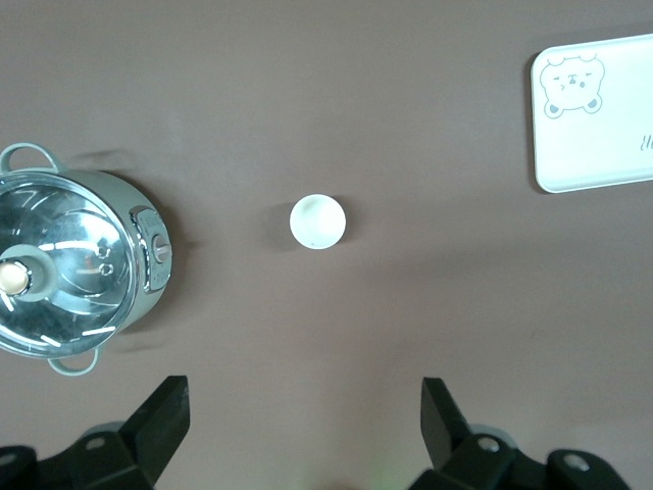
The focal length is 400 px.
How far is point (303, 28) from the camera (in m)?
0.588
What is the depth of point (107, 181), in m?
0.540
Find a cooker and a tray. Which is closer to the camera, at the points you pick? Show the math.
Cooker: at (77, 277), depth ~ 55.1 cm
Tray: at (601, 132), depth ~ 62.7 cm
Compare the depths: 55.1 < 62.7
Closer to the camera: cooker
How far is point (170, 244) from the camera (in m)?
0.634
